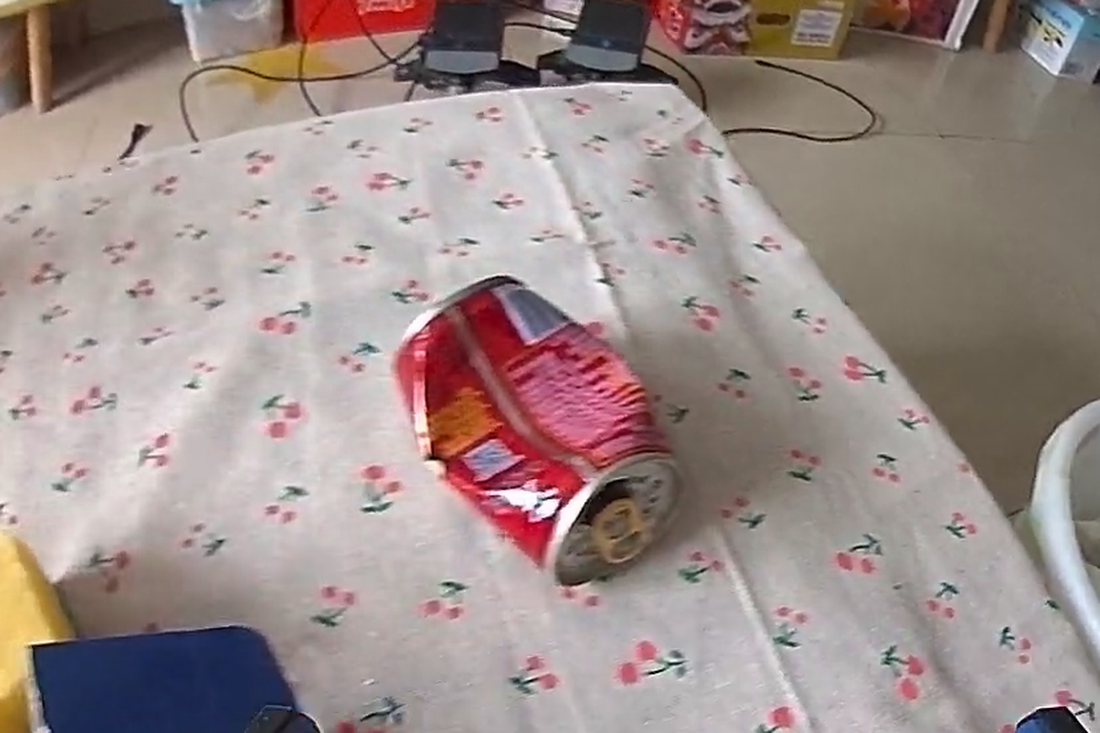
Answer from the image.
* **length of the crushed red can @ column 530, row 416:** 9.3cm
